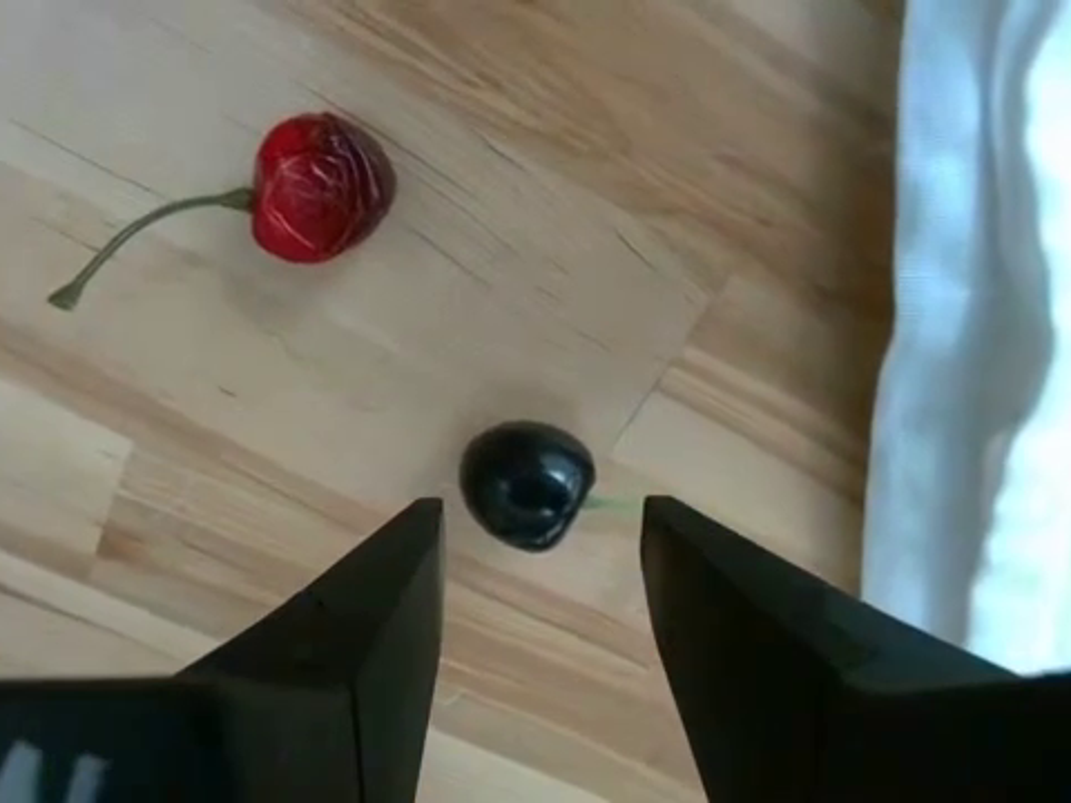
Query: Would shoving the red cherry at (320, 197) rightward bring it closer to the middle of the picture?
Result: Yes.
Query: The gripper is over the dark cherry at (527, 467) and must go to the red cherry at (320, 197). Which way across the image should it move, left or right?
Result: Left.
